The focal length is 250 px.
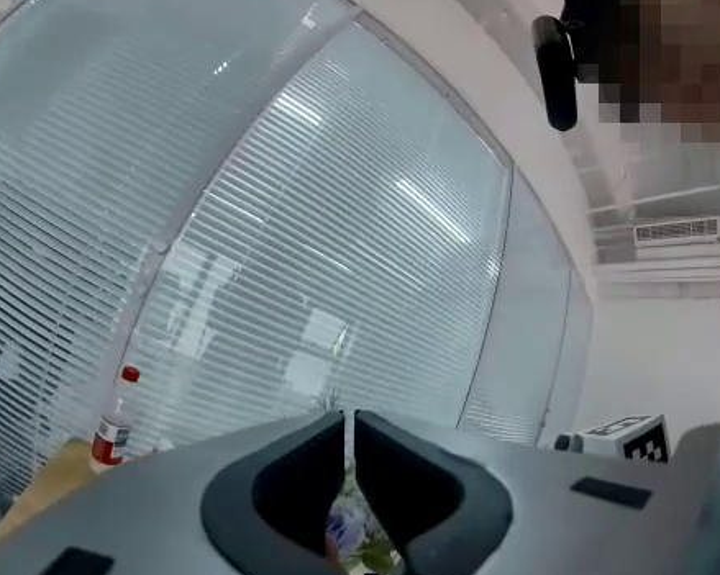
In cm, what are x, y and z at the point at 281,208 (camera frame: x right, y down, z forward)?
(-19.2, -19.5, 57.3)

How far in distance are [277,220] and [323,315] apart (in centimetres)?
26.3

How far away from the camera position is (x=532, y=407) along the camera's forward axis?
121.9cm

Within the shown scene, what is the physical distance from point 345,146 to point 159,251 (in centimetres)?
56.2

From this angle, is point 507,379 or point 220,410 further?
point 507,379

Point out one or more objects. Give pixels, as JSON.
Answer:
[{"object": "flowers", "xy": [346, 533]}]

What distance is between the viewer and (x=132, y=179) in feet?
1.283

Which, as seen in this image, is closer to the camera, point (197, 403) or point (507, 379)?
point (197, 403)

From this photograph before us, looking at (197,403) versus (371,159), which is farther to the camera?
(371,159)

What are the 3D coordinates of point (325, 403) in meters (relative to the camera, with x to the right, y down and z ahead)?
(-0.089, 0.306, 0.604)

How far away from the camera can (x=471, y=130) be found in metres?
1.020

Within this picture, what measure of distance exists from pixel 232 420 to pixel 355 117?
0.917m

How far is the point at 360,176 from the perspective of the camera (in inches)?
27.21

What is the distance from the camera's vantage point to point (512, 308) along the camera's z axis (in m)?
1.078

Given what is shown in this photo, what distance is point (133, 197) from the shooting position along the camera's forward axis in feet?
1.296

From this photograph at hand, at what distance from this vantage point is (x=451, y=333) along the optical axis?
0.850m

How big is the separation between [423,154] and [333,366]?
785mm

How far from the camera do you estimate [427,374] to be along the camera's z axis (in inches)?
30.79
